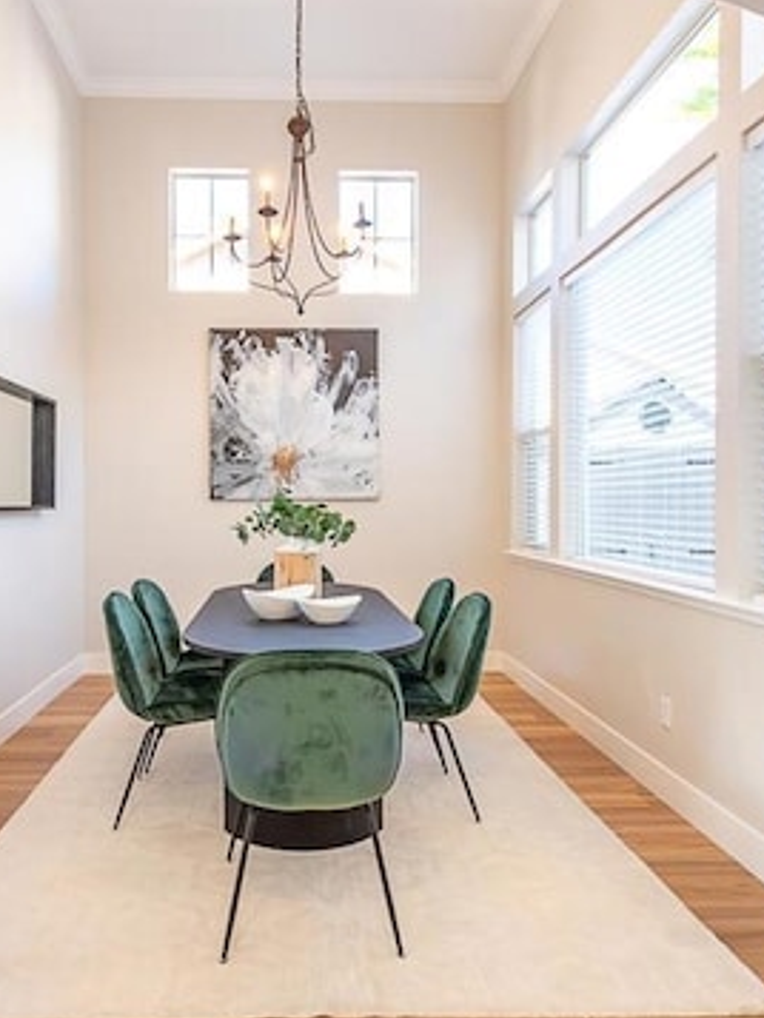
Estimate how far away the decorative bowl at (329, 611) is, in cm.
300.8
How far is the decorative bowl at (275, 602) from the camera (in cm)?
315.4
